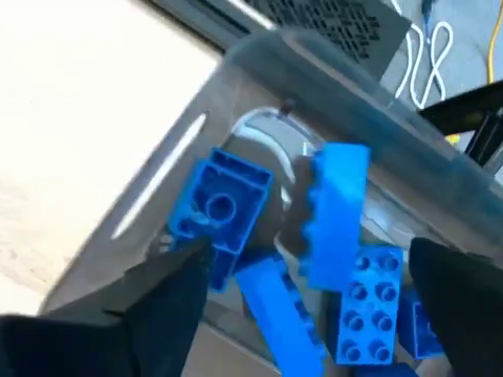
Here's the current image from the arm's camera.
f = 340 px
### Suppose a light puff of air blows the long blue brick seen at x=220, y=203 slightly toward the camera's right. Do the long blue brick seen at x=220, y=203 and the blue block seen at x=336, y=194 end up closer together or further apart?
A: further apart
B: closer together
B

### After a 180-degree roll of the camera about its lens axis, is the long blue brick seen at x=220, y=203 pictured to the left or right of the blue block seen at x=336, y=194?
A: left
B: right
B

